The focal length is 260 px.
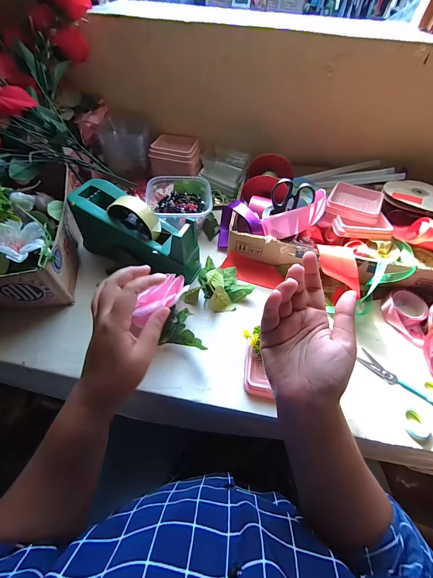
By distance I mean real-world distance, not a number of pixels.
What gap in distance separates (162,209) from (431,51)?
19.79 inches

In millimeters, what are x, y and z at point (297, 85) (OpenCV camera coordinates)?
(155, -387, 505)

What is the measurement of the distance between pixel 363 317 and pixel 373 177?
30.3cm

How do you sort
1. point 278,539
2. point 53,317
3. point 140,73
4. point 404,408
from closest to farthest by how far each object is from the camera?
point 278,539
point 404,408
point 53,317
point 140,73

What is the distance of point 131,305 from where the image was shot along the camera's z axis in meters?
0.269

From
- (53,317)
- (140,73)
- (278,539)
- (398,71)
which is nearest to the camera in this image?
(278,539)

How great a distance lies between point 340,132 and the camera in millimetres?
541

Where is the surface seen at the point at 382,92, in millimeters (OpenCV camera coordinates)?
(300, -354, 478)

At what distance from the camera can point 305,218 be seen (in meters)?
0.415

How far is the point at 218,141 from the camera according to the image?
578 millimetres

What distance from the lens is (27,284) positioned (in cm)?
34.2

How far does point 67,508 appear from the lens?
0.254m

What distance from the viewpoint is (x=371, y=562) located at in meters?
0.243

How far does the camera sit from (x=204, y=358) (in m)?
0.386

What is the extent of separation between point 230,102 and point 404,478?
41.45 inches

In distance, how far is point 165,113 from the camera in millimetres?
545

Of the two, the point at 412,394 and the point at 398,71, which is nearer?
the point at 412,394

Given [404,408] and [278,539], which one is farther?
[404,408]

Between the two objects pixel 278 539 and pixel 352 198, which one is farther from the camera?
pixel 352 198

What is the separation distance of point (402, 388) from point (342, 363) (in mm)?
204

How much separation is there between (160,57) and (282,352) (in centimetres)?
55.9

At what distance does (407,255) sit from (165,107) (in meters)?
0.530

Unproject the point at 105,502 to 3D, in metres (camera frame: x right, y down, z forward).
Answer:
(-0.141, 0.269, 0.334)
